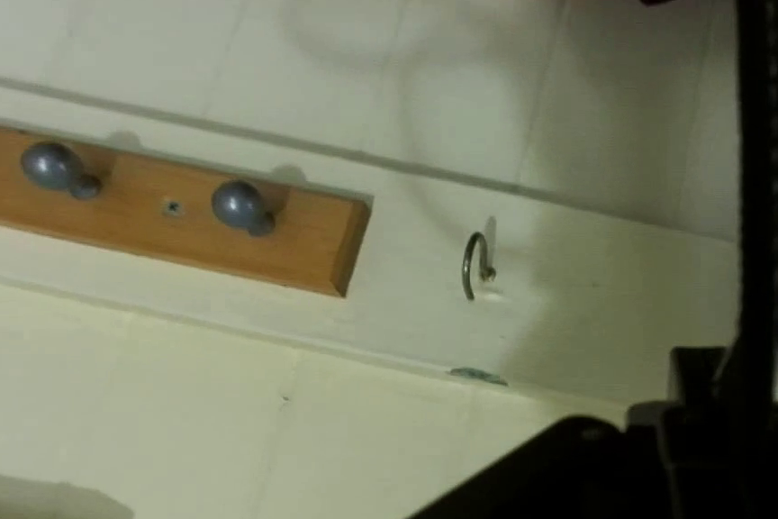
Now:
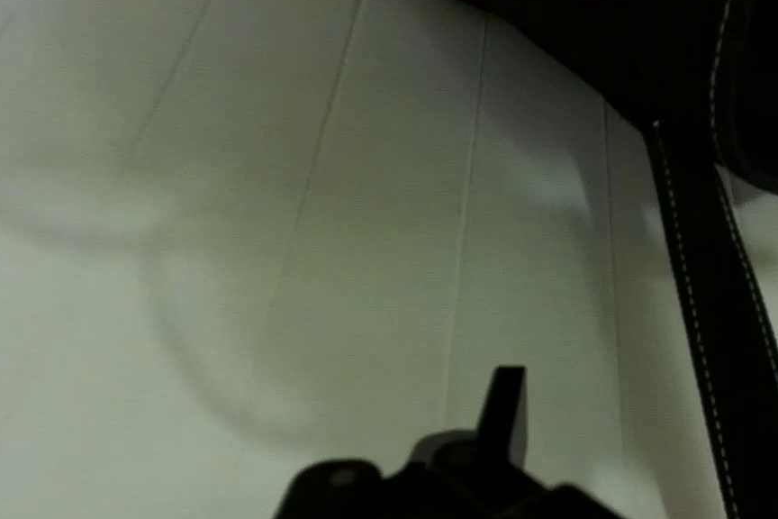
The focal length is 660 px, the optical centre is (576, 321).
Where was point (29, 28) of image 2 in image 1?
out of view
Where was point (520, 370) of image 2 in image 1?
on the gripper
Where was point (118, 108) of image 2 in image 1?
out of view
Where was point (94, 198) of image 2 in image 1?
out of view
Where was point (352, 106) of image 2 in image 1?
out of view
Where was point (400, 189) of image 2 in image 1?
out of view
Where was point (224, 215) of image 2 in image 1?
out of view
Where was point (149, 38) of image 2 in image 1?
out of view
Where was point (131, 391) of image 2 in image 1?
out of view
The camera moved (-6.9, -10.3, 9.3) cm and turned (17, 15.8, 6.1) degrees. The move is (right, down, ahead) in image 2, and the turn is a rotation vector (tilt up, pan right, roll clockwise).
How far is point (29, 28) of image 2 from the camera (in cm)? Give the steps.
Match in image 1: out of view, so can't triangulate
Depth ≈ 32.9 cm
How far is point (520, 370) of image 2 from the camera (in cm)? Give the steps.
Match in image 1: it moves with the camera, so can't triangulate
Depth ≈ 14.8 cm
